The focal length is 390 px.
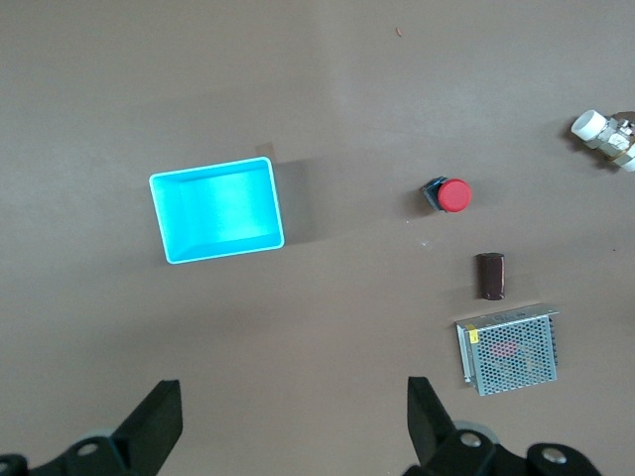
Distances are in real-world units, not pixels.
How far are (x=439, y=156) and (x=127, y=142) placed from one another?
414 millimetres

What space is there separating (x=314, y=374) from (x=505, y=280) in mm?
306

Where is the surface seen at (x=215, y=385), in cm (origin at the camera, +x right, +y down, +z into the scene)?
(-15.4, 21.0, 56.3)

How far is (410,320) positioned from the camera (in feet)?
1.803

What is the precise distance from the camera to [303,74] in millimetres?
494

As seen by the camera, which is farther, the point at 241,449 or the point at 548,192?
the point at 241,449

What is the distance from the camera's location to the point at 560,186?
0.520 metres

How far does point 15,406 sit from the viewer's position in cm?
56.5

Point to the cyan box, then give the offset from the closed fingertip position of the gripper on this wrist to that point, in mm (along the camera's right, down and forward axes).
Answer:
[216, 210], offset (-130, -105, 356)

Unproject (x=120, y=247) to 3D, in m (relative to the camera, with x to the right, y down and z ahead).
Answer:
(-0.276, 0.007, 0.528)

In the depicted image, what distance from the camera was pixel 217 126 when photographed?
0.503 m

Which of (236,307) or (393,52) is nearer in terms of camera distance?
(393,52)

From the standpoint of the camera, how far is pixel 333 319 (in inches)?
21.58

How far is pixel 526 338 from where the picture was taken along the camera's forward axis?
0.520 m

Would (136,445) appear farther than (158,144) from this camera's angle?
No

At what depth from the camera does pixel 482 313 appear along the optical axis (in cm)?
54.9

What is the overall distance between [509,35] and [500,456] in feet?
1.769

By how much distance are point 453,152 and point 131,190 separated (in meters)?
0.436

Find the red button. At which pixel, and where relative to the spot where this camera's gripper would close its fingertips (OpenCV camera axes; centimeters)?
(452, 195), offset (16.3, -11.6, 27.8)
